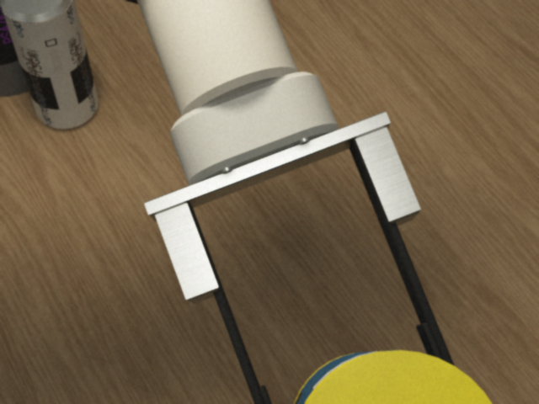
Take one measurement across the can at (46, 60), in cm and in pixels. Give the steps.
Real size ≈ 5.2 cm
Opposite edges: (21, 67), (87, 51)
Apparent size = √((87 - 21)² + (67 - 51)²) = 68 px
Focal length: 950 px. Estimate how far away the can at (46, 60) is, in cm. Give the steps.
Depth = focal length · real size / apparent size = 950 · 5.2 / 68 = 72.6 cm
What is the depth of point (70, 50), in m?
0.72
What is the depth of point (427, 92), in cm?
81.9
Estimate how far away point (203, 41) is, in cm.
38.8
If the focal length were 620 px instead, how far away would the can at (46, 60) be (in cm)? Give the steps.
Depth = focal length · real size / apparent size = 620 · 5.2 / 68 = 47.4 cm
